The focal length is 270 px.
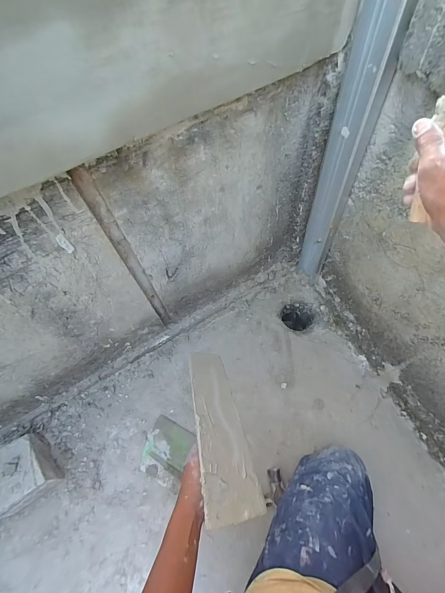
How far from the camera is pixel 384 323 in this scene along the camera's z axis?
0.720 meters

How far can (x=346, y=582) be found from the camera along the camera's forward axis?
0.428 metres

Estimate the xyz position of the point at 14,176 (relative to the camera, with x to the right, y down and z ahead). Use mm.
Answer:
(-271, -157, 354)

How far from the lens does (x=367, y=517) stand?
532 millimetres

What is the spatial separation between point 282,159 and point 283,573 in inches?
30.02

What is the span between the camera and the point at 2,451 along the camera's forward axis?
73.6 cm

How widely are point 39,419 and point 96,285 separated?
524 mm

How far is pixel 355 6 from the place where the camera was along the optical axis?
0.407m

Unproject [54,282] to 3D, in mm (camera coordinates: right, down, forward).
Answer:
(-318, -26, 513)

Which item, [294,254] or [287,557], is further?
[294,254]

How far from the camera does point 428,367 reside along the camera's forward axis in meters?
0.640

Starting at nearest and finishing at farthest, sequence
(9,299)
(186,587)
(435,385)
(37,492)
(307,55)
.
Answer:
(186,587) < (307,55) < (9,299) < (435,385) < (37,492)

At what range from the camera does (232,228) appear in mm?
681

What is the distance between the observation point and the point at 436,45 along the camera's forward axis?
0.360 metres

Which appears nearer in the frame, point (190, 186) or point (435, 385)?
point (190, 186)

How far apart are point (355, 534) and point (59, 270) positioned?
2.360 feet

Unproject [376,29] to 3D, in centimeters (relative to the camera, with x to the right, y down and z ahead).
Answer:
(24.3, -42.2, 42.8)

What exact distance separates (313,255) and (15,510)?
1085 millimetres

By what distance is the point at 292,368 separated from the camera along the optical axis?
0.826m

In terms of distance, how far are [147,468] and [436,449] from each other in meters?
0.731

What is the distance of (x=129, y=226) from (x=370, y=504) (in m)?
0.747

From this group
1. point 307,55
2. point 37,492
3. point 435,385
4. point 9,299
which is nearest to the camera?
point 307,55

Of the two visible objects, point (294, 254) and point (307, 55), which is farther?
point (294, 254)
